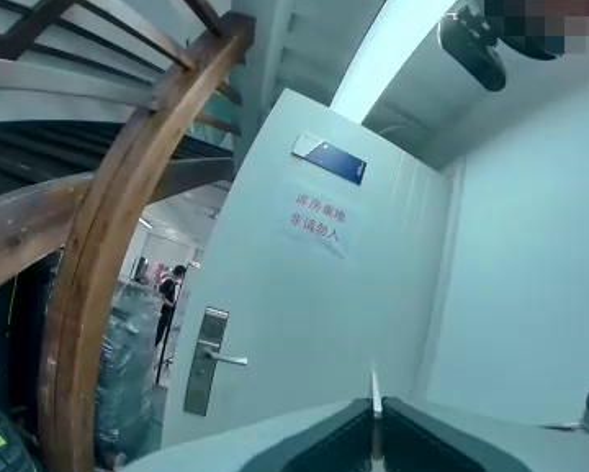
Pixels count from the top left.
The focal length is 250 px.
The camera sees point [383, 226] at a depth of 35.3 inches.
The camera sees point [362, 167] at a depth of 36.8 inches.
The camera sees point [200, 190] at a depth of 139.3 inches.
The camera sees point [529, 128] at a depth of 26.0 inches.
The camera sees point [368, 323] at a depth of 31.5 inches.
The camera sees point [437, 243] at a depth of 36.7 inches.
